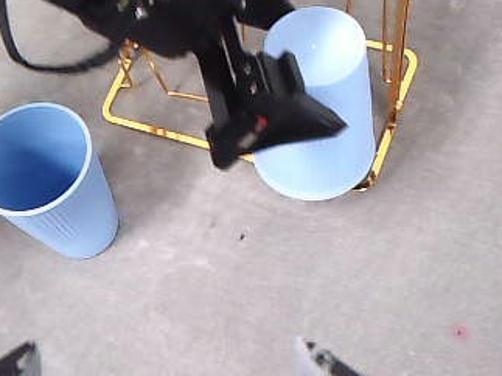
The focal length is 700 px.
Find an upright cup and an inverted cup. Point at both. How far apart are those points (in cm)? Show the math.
Upright cup: pixel (42, 177), depth ≈ 51.9 cm
Inverted cup: pixel (344, 154), depth ≈ 42.9 cm
Gap across the image ≈ 20.3 cm
Depth gap = 51.9 - 42.9 = 9.0 cm
Straight-line distance = √(gap across the image² + depth gap²) = √(20.3² + 9.0²) = 22.2 cm
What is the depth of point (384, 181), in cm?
50.8
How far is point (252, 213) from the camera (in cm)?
51.8
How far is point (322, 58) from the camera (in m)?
0.38
